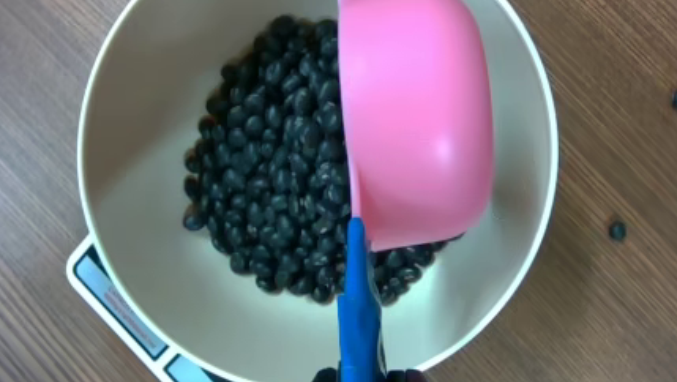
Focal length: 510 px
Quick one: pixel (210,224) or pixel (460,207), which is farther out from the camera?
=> pixel (210,224)
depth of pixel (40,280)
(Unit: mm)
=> 304 mm
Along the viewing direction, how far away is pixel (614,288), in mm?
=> 257 mm
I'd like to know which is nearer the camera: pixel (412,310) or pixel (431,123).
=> pixel (431,123)
